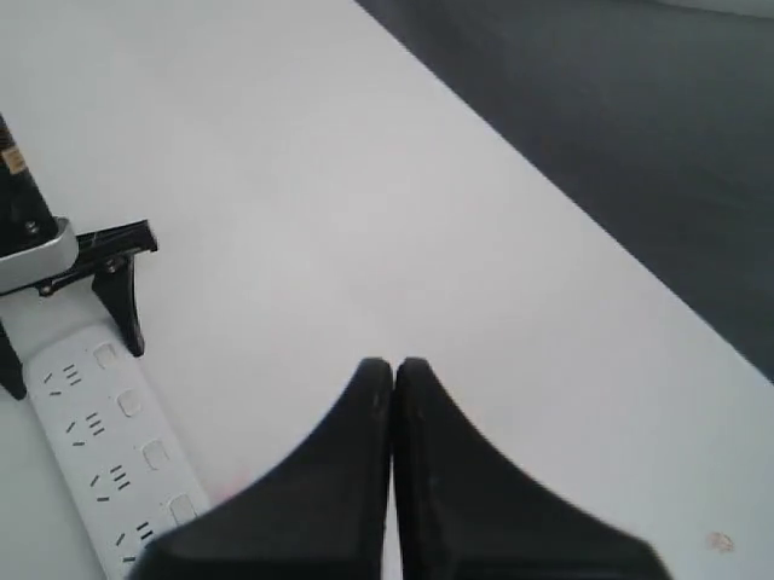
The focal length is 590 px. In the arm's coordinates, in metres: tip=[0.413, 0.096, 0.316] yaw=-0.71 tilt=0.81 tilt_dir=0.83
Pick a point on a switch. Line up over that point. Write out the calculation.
Switch: pixel (130, 405)
Going straight down, the gripper lands at: (362, 524)
Gap right in the image ≈ -0.163 m
Gap up in the image ≈ 0.073 m
Image right, in the arm's axes = (cos(yaw), sin(yaw)) = (cos(-0.71), sin(-0.71)) = (0.758, -0.652)
Image up, in the arm's axes = (-sin(yaw), cos(yaw)) = (0.652, 0.758)
Move = gap right × image right + gap up × image up = -0.163 × (0.758, -0.652) + 0.073 × (0.652, 0.758) = (-0.076, 0.162) m
Goal = tip + move = (0.413, 0.096) + (-0.076, 0.162) = (0.337, 0.258) m
Distance to move = √((-0.076)² + 0.162²) = 0.179 m
Lined up before the move (within 0.02 m)? 0.179 ≥ 0.02, so no
